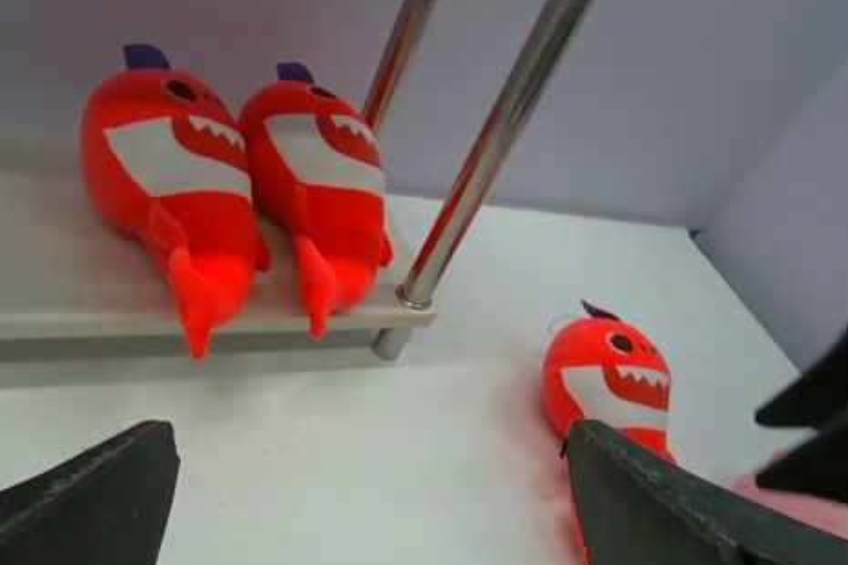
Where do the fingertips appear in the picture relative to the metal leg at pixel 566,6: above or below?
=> Below
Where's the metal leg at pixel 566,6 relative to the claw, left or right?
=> Right
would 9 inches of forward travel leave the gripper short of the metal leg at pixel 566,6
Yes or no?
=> Yes
